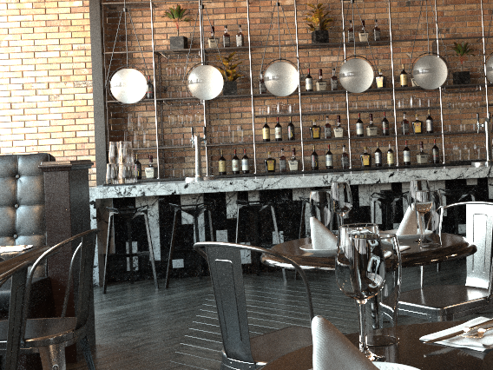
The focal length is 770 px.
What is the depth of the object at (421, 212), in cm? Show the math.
Edge pixels: (414, 180), (427, 244)
Actual size ≈ 25.9 cm
Apparent size = √((427 − 414)² + (244 − 180)²) = 65 px
Depth = focal length × actual size ÷ apparent size = 770 × 25.9 ÷ 65 = 306.8 cm
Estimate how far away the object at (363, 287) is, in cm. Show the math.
Edge pixels: (370, 224), (370, 360)
Actual size ≈ 24.5 cm
Apparent size = 360 − 224 = 136 px
Depth = focal length × actual size ÷ apparent size = 770 × 24.5 ÷ 136 = 138.7 cm
